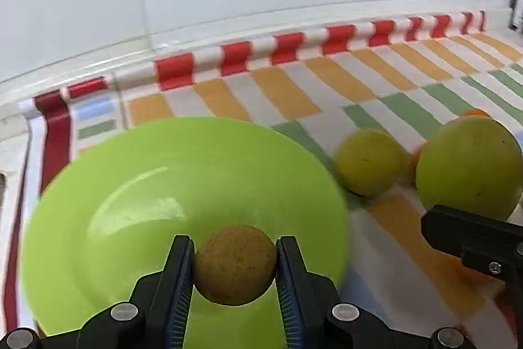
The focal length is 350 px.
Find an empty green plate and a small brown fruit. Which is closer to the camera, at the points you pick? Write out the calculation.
Empty green plate: pixel (134, 180), depth ~ 27.2 cm
Small brown fruit: pixel (235, 265), depth ~ 10.2 cm
Comparison: 10.2 < 27.2
Answer: small brown fruit
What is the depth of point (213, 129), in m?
0.297
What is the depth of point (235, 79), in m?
0.393
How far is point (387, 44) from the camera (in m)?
0.451
